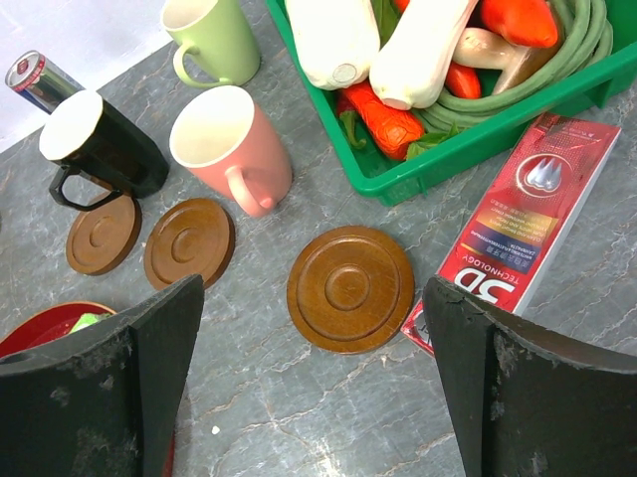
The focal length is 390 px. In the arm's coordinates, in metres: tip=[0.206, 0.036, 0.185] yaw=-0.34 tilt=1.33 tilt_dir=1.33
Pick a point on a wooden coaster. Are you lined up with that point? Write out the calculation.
Wooden coaster: at (350, 283)
Going straight down, the gripper lands at: (401, 350)
Error right in the image ≈ -0.035 m
Error up in the image ≈ 0.055 m
Image right, in the arm's axes = (cos(yaw), sin(yaw)) = (cos(-0.34), sin(-0.34)) = (0.943, -0.333)
Image up, in the arm's axes = (-sin(yaw), cos(yaw)) = (0.333, 0.943)
Move = error right × image right + error up × image up = -0.035 × (0.943, -0.333) + 0.055 × (0.333, 0.943) = (-0.015, 0.064) m
New position = tip + move = (0.206, 0.036) + (-0.015, 0.064) = (0.191, 0.100) m
Length of the move = √((-0.015)² + 0.064²) = 0.066 m
Lined up (within 0.02 m)? 0.066 ≥ 0.02, so no
